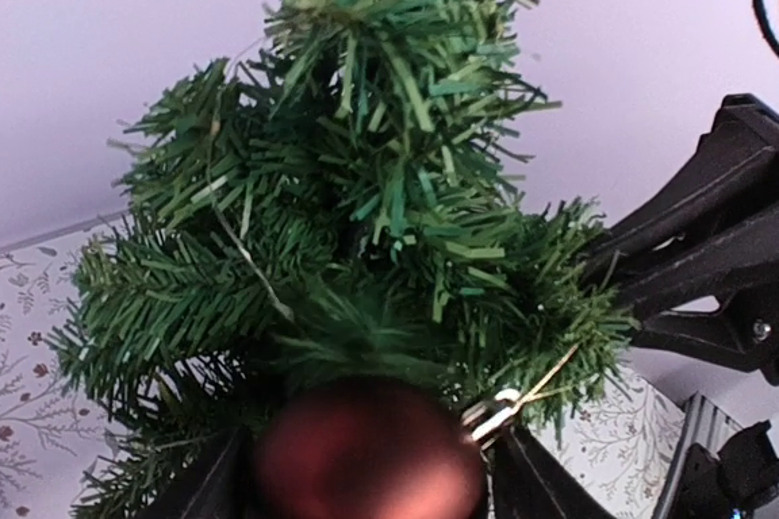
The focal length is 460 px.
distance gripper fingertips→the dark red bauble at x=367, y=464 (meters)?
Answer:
0.023
